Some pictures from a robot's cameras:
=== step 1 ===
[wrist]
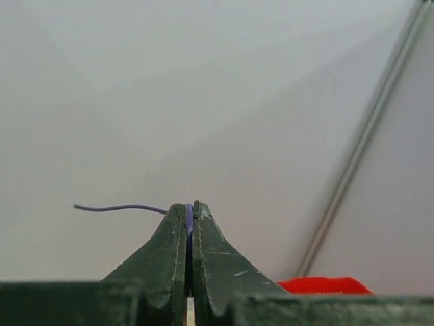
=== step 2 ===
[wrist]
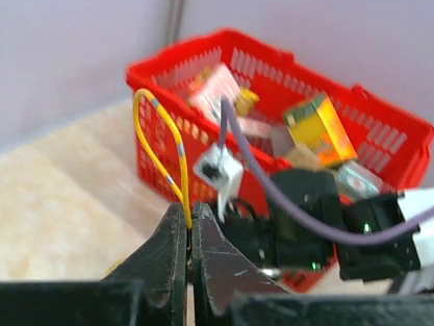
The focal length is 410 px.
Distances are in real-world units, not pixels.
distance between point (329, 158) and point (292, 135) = 79 millimetres
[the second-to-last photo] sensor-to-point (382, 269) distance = 1061 millimetres
